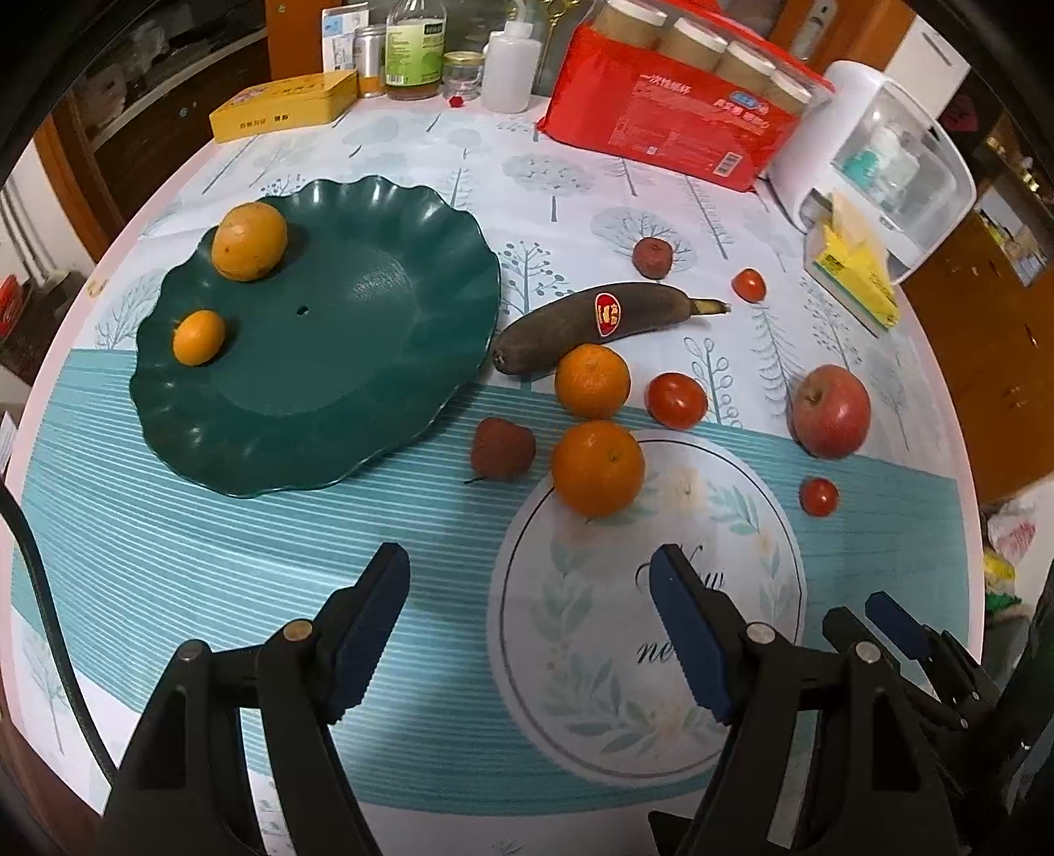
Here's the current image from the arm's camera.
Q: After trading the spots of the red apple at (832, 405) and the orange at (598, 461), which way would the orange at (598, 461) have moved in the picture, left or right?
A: right
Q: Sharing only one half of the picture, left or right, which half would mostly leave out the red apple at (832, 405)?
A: left
